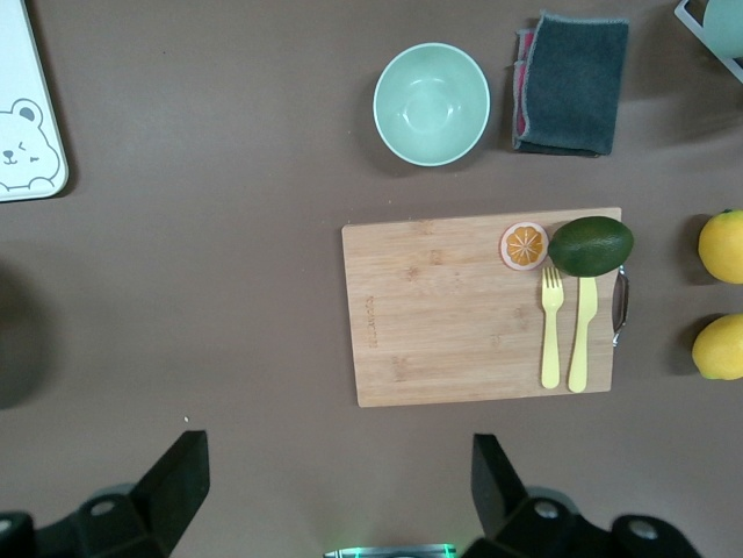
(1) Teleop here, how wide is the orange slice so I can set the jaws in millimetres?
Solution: Something like 53mm.
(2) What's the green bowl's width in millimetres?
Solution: Something like 119mm.
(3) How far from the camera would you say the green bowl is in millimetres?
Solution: 493mm.
